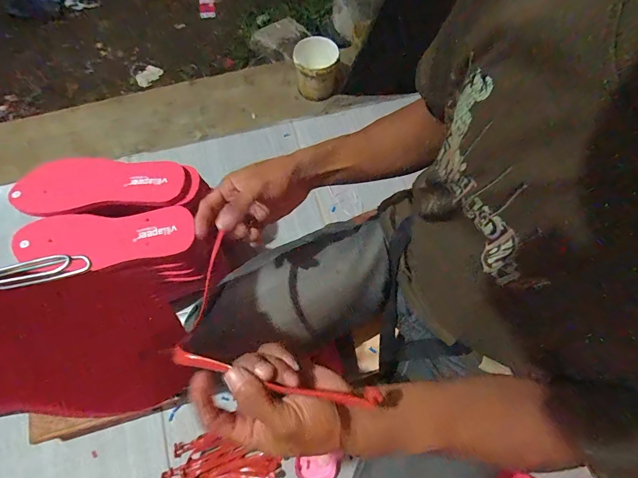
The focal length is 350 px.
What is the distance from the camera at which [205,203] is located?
353mm

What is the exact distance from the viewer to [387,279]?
0.482 m

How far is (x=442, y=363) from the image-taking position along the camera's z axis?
0.438 meters

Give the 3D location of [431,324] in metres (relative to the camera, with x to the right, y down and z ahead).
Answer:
(0.144, 0.110, 0.444)

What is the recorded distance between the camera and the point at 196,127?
1.032m

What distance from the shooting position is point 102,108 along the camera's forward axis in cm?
99.3

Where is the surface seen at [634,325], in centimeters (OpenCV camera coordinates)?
(26.1, 7.1, 28.7)

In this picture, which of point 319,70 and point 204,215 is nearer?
point 204,215

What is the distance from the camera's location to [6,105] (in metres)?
1.271

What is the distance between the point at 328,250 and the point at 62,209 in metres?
0.393

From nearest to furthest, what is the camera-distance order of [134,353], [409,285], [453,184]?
[134,353] < [453,184] < [409,285]

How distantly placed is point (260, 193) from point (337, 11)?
1.284m

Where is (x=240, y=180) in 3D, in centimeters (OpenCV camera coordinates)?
(-7.9, -5.9, 35.0)

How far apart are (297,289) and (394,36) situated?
876 millimetres

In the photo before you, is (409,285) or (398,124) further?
(409,285)

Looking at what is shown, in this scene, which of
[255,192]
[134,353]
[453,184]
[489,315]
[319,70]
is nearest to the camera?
[134,353]

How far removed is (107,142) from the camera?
3.257 feet

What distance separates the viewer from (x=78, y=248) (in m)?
0.483

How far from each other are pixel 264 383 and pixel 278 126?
2.375 ft

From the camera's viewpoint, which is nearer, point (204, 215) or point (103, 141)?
point (204, 215)

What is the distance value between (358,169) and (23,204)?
19.37 inches

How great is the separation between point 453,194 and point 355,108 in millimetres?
670

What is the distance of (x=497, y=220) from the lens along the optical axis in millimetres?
248
